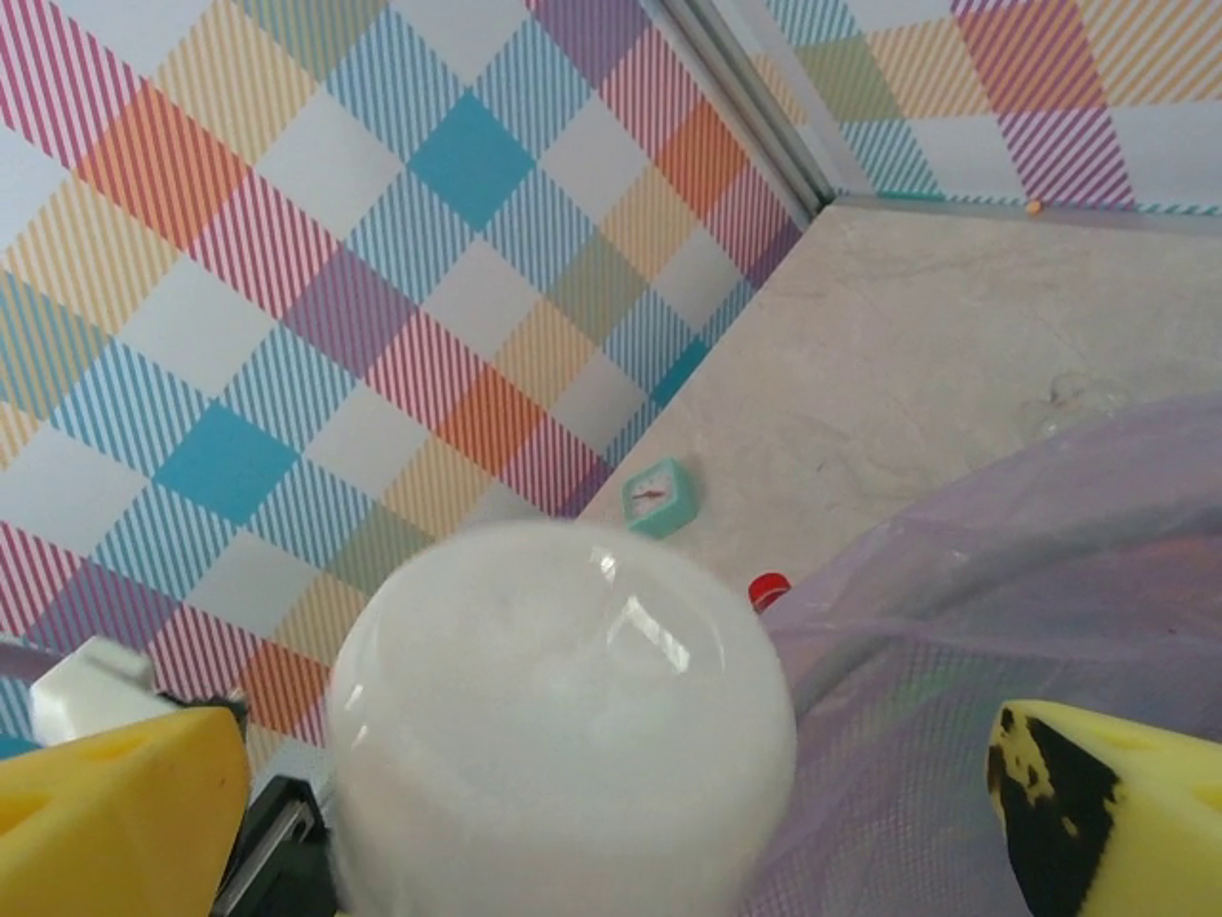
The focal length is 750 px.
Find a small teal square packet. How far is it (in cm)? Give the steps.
Pixel: (663, 497)
Opposite edges: (626, 521), (696, 478)
Apparent span = √((696 − 626)² + (521 − 478)²) = 82 px
True span ≈ 7.5 cm
Depth = focal length × true span / apparent span = 750 × 7.5 / 82 = 68.6 cm
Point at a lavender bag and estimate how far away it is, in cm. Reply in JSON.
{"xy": [1032, 631], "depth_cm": 17.4}
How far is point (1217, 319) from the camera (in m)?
0.459
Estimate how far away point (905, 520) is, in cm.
17.2
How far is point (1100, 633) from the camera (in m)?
0.169
